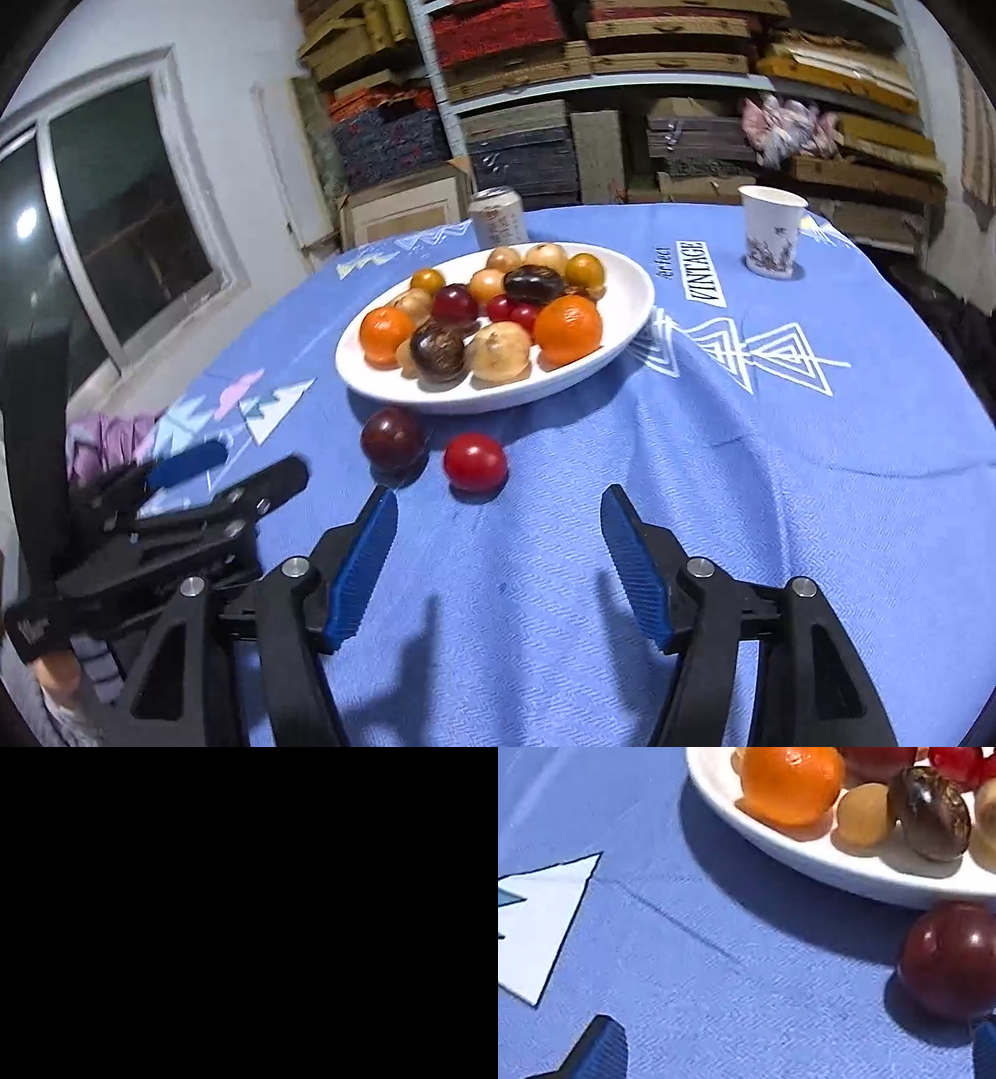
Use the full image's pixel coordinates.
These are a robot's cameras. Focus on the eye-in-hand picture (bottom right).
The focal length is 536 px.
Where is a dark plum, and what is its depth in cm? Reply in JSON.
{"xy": [957, 959], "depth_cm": 16.1}
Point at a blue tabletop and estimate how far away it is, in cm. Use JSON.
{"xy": [764, 1053], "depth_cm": 17.3}
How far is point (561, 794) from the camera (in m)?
0.29
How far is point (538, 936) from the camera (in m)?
0.21
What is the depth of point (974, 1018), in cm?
18.1
